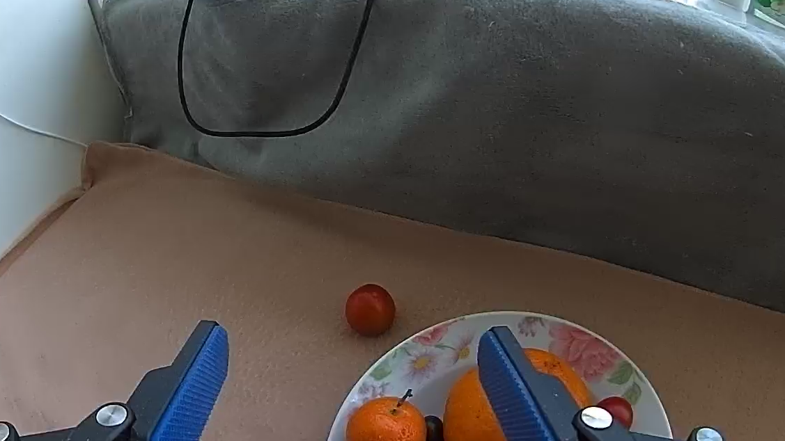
how wide would u say the red tomato at [372, 309] is
approximately 3.1 cm
What distance is there between the red tomato at [372, 309] and the grey towel at [634, 130]?
approximately 18.4 cm
For this photo, is the red tomato at [372, 309] or the grey towel at [634, 130] closer to the camera?
the grey towel
